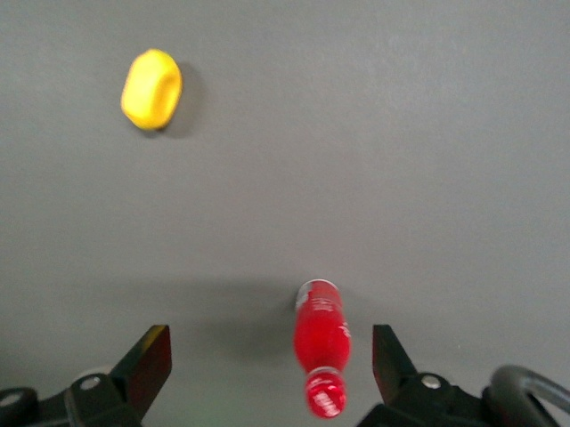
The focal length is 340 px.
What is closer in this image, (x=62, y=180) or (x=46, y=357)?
(x=62, y=180)

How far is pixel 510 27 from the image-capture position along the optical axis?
0.37 metres

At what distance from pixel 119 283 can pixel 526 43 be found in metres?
0.54

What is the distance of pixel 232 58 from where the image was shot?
0.38 m

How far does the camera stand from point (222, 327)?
41.7 centimetres

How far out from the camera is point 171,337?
16.56 inches

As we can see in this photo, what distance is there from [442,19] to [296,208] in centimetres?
26.0

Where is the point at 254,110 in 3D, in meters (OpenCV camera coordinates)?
(-0.039, -0.116, 0.384)

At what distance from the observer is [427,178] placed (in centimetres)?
38.9

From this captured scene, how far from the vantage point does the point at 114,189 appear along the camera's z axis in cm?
39.9

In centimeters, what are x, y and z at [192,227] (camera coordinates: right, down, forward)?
(-11.3, 1.6, 40.3)

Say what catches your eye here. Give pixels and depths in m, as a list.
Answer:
- coke bottle [321, 350]: 0.261 m

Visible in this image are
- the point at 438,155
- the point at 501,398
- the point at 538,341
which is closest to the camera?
the point at 501,398

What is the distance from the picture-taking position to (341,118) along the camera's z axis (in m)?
0.38

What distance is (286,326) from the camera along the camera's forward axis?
1.362 ft

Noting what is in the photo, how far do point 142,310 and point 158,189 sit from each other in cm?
15.0

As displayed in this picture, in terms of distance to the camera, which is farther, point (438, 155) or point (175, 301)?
point (175, 301)

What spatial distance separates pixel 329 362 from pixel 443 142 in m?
0.27
